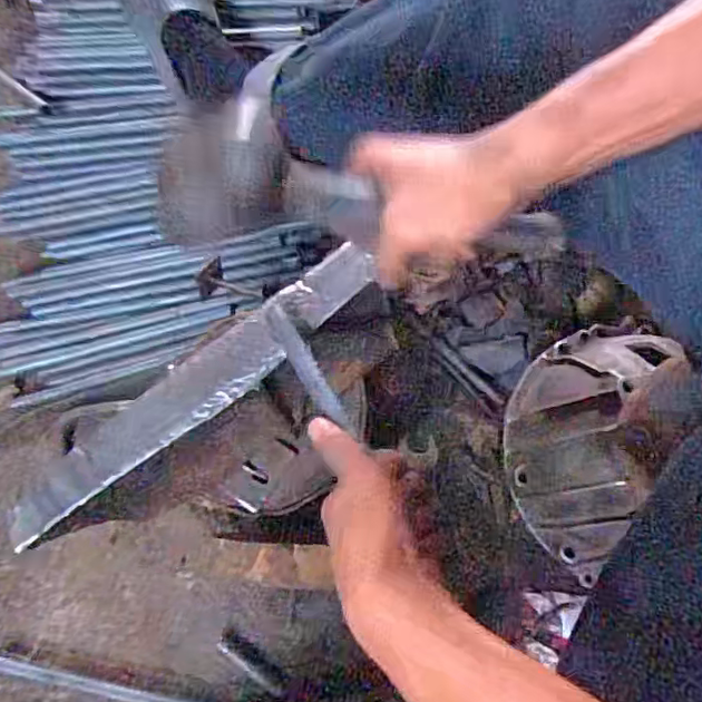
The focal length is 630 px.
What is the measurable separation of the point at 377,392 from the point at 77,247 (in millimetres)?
432

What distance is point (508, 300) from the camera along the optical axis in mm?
813

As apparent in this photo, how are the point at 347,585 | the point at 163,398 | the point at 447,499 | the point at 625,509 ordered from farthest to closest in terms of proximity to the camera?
the point at 447,499
the point at 625,509
the point at 163,398
the point at 347,585

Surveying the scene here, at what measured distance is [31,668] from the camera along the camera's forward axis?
71.6 centimetres

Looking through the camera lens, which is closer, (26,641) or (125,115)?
(26,641)

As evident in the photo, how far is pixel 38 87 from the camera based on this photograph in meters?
0.852

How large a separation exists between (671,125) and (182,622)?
69.3cm

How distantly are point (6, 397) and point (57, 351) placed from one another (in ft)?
0.253

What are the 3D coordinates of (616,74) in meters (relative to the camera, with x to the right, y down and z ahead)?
(0.128, -0.134, 0.287)

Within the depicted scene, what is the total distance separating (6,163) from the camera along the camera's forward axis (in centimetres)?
86.6

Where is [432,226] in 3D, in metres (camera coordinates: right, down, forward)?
(0.043, -0.064, 0.319)

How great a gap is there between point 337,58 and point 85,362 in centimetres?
47.8

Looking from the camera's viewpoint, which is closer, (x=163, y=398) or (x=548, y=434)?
(x=163, y=398)

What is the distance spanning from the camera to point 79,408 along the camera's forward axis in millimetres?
803

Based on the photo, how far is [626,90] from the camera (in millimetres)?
285

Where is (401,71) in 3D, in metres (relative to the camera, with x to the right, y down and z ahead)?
(0.058, -0.316, 0.697)

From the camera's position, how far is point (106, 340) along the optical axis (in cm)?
82.7

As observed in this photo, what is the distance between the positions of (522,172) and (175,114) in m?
0.659

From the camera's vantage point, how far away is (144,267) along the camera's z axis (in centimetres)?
83.8

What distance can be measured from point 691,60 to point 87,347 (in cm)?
74.4

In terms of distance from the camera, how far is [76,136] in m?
0.846

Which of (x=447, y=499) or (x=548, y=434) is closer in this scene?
(x=548, y=434)

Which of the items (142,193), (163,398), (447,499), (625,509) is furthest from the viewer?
(142,193)
